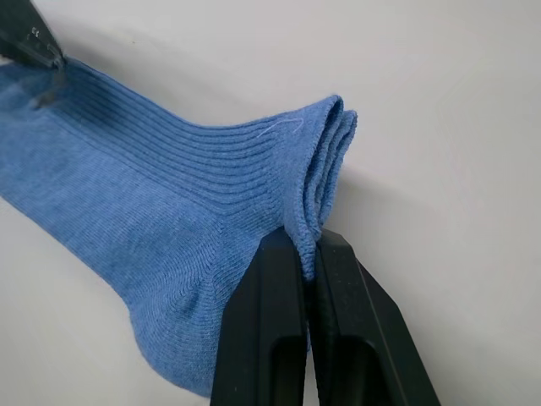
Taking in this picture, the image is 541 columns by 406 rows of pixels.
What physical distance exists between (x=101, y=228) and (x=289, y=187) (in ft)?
0.26

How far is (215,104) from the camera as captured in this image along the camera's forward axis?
17.0cm

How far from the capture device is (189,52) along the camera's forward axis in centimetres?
20.0

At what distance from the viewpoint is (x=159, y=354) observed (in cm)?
9.4

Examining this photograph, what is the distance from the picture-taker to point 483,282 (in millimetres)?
113

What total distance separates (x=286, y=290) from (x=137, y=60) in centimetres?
19.2

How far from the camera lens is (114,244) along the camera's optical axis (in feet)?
0.39

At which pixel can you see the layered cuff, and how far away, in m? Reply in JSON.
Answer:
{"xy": [325, 161], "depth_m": 0.091}

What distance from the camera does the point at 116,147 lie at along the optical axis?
14.7cm

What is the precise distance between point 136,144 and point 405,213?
0.12m

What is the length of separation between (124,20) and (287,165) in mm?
204

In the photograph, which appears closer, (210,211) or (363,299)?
(363,299)

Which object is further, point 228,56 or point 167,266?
point 228,56

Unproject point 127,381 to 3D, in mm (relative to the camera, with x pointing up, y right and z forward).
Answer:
(-54, -43, 99)

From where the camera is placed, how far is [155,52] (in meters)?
0.20

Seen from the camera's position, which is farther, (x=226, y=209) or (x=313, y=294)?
(x=226, y=209)

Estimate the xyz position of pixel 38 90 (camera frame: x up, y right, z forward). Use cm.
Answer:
(5.7, -11.8, 16.7)

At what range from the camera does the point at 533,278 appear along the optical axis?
113mm
